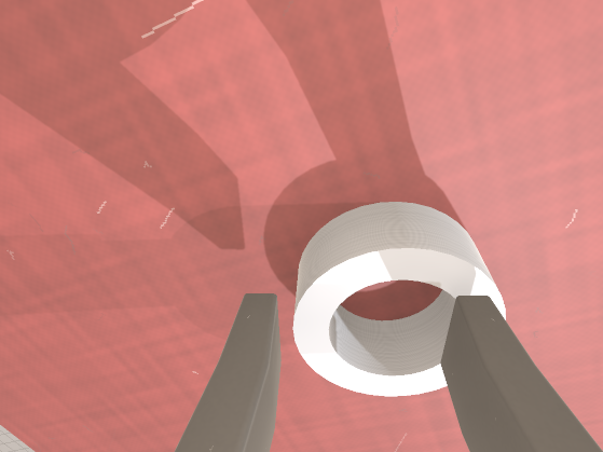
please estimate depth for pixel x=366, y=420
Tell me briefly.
Roughly 15.0 centimeters.
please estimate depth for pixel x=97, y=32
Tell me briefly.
Roughly 8.3 centimeters.
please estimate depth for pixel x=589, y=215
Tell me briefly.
Roughly 10.0 centimeters.
